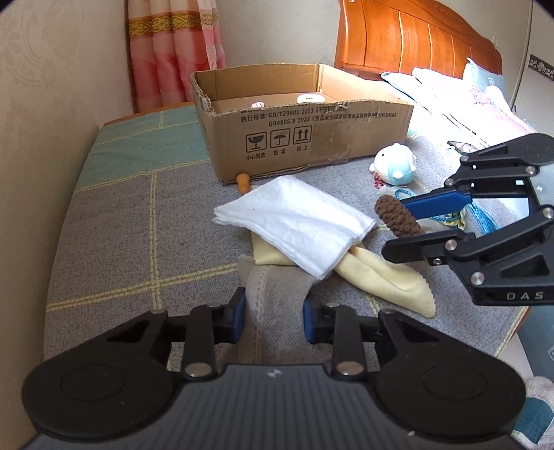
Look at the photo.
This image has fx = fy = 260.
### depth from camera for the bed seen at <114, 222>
21.5 cm.

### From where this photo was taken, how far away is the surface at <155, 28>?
52.6 cm.

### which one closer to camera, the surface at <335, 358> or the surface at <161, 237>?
The surface at <335, 358>.

